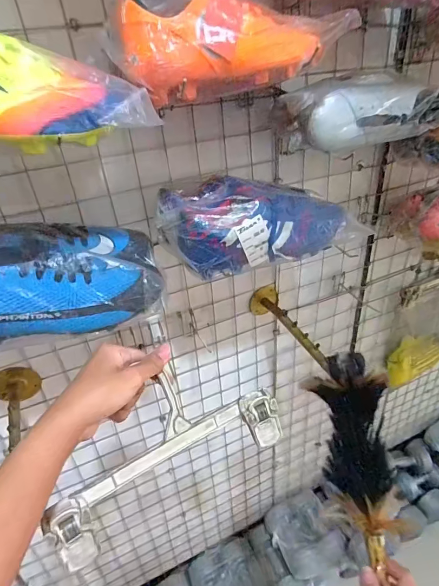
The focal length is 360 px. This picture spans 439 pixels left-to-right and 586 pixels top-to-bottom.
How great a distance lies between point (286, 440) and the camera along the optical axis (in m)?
1.092

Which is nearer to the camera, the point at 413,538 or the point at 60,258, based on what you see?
the point at 60,258

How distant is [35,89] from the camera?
1.022ft

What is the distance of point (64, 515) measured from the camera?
0.321 m

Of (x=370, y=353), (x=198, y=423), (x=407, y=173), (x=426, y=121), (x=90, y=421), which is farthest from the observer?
(x=370, y=353)

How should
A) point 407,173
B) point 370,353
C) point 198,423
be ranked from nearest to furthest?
point 198,423 < point 407,173 < point 370,353

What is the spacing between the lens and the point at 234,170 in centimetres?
61.1

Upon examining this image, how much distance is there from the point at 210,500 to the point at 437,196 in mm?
996

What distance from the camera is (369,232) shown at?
82.5cm

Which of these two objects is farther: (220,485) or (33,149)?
(220,485)

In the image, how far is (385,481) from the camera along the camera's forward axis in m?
1.283

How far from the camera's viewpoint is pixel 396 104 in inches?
19.30

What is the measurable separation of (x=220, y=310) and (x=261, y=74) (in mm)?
457

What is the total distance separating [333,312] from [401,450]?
864 mm

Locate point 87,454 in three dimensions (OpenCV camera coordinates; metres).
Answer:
(-0.286, 0.349, 0.792)

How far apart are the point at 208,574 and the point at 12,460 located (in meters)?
1.172

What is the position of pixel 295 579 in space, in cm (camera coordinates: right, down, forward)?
(22.8, 85.5, 109.8)

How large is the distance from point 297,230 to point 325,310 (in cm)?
42.7

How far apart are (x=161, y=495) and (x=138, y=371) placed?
77.2 cm

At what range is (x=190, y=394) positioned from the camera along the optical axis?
83.7 cm

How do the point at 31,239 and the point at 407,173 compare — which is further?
the point at 407,173

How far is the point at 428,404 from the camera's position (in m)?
1.391

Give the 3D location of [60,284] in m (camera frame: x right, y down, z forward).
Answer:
(-0.181, -0.010, 0.412)
